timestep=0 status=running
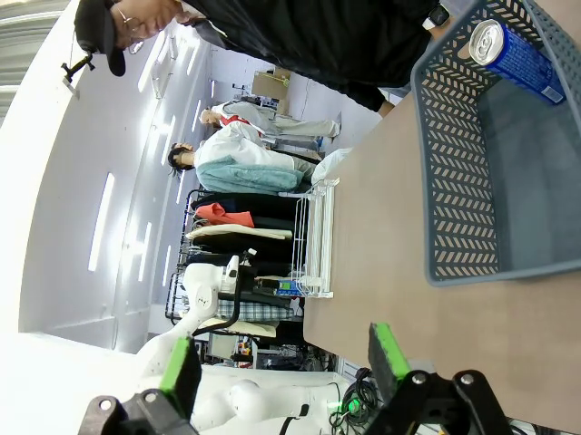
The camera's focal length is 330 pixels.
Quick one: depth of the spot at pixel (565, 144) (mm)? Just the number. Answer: 258
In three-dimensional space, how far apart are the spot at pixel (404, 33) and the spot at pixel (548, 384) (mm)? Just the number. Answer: 696
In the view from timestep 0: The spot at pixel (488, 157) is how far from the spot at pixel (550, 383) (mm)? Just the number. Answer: 300
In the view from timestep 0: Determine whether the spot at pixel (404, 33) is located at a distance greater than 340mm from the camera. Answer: yes
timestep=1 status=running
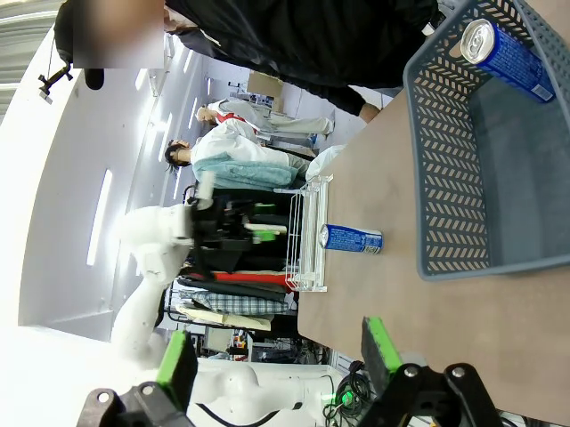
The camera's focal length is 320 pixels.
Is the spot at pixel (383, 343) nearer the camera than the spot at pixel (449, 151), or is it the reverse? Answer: spot at pixel (383, 343)
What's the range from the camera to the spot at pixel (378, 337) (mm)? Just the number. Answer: 118
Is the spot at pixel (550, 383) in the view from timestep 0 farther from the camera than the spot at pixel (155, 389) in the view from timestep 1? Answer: yes
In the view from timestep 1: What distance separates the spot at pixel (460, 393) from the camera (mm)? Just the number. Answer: 78
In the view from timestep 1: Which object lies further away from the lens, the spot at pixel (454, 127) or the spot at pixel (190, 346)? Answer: spot at pixel (454, 127)
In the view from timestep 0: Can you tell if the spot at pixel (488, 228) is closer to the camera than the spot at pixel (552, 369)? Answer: no
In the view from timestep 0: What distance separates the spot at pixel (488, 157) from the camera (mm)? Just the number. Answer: 387
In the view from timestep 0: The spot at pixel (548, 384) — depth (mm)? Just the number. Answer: 235
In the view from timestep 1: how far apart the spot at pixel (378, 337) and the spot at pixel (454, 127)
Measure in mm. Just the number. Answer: 391
